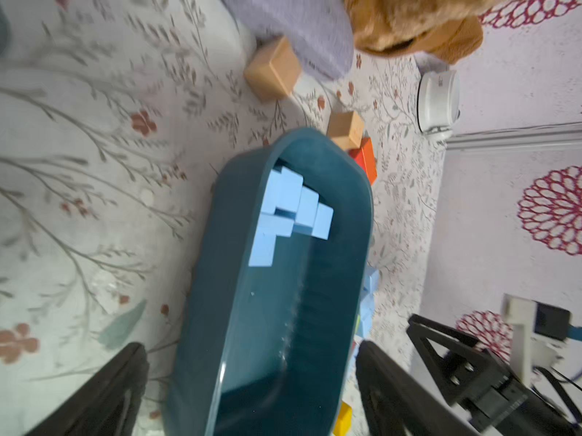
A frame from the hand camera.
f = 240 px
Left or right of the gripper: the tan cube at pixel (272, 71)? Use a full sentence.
In this image, the tan cube at pixel (272, 71) sits on the gripper's right.

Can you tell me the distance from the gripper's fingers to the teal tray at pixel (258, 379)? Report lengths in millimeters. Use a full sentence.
The separation between the fingertips and the teal tray measures 164 millimetres.

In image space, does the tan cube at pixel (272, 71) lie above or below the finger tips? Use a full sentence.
In the image, the tan cube at pixel (272, 71) is above the finger tips.

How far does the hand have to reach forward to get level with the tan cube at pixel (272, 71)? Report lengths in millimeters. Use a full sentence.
Moving straight along its axis, the tool tip reaches the level of the tan cube at pixel (272, 71) after 145 millimetres.

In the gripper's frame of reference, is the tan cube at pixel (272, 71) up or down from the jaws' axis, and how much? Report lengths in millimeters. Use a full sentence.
The end-effector-frame vertical offset from the gripper line to the tan cube at pixel (272, 71) comes out to 96 millimetres up.

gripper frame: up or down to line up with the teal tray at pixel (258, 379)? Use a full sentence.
In the tool frame, pointing straight at the teal tray at pixel (258, 379) requires the gripper to move down.

